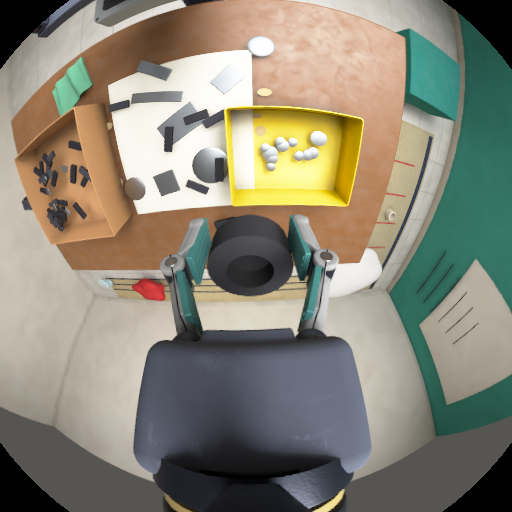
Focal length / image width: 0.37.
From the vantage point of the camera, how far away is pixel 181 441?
30 mm

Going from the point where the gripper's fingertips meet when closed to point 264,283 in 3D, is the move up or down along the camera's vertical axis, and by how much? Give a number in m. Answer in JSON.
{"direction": "down", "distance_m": 0.035}

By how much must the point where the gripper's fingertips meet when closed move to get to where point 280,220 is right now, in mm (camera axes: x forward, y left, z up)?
(381, -73, 85)

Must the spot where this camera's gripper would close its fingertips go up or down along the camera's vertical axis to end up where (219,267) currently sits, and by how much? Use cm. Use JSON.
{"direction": "down", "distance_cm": 2.1}

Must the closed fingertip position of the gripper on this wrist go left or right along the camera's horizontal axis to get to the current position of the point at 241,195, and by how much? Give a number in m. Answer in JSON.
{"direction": "left", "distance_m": 0.028}

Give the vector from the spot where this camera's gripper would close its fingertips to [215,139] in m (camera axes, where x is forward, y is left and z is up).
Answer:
(0.224, 0.084, 0.243)

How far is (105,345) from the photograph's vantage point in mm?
1529

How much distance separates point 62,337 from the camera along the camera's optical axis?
4.177 ft

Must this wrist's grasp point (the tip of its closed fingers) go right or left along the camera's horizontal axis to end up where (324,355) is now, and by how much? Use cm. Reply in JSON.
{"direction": "right", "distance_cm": 2.6}

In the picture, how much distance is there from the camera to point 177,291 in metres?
0.09

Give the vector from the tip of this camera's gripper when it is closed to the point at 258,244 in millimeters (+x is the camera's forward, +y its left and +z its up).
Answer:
(-10, -7, -5)

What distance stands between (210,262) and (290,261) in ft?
0.19

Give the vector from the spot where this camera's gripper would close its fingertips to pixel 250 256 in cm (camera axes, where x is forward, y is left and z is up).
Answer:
(2.2, -0.1, -1.3)

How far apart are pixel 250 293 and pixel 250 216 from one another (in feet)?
0.21

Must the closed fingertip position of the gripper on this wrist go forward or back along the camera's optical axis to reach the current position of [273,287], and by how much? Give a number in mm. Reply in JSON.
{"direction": "forward", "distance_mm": 22}

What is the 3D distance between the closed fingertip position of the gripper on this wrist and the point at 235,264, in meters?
0.04

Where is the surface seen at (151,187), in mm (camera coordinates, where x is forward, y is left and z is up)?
(423, 271, 178)

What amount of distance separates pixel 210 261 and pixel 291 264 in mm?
60

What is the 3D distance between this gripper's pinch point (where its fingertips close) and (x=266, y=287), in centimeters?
4.6

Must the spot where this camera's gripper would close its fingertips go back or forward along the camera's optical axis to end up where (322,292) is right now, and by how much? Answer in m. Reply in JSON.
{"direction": "back", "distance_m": 0.052}
